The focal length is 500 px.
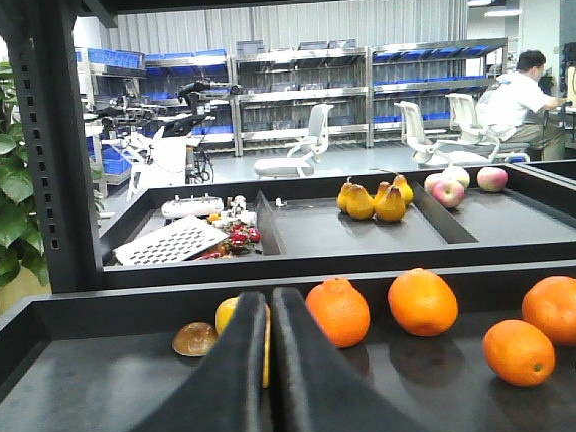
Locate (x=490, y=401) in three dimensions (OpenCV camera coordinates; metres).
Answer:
(0.233, 0.213, 0.599)

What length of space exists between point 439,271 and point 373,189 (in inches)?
30.18

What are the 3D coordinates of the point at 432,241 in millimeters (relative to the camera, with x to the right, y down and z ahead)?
(326, 57, 1157)

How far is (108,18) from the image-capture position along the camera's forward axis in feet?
3.379

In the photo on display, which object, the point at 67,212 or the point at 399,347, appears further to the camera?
the point at 67,212

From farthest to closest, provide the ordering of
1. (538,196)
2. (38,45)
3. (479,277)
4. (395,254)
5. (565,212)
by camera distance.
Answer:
1. (538,196)
2. (565,212)
3. (395,254)
4. (479,277)
5. (38,45)

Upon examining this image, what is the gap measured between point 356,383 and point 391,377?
610 millimetres

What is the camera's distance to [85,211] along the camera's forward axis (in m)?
0.790

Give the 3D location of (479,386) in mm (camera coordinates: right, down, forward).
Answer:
(231, 206, 629)

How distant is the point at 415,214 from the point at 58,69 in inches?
37.63

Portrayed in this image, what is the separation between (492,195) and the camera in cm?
150.8

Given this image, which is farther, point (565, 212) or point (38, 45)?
point (565, 212)

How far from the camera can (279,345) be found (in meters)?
0.096

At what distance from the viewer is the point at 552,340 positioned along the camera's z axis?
2.274 ft

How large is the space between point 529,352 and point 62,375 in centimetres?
59.1

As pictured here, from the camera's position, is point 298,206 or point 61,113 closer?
point 61,113

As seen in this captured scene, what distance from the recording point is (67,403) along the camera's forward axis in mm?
616

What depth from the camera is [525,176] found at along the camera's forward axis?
4.843ft

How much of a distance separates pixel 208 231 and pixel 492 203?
80.5 centimetres

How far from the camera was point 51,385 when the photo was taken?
655mm

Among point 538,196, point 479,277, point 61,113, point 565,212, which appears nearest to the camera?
point 61,113

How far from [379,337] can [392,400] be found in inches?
5.72

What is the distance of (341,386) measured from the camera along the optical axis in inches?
3.03
